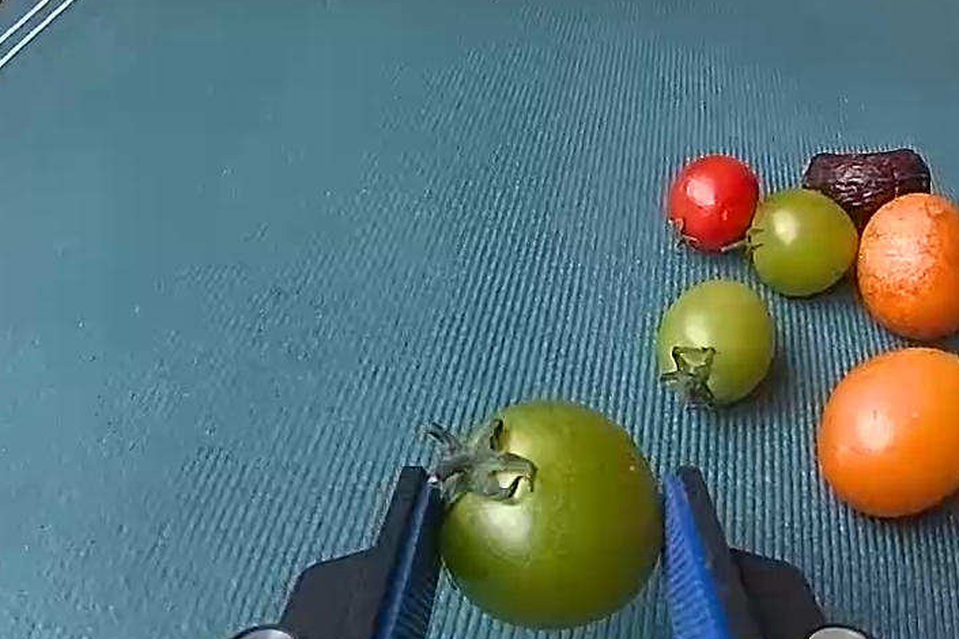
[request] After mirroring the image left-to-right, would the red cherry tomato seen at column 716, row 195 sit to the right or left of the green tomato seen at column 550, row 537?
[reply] left
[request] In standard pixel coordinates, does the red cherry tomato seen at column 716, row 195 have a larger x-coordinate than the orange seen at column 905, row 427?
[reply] no
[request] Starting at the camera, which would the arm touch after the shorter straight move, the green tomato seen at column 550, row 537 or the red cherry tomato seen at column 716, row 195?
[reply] the green tomato
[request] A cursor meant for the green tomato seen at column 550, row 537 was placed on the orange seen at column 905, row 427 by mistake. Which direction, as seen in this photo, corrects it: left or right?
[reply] left
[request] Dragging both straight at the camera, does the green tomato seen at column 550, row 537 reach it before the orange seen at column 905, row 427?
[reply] yes
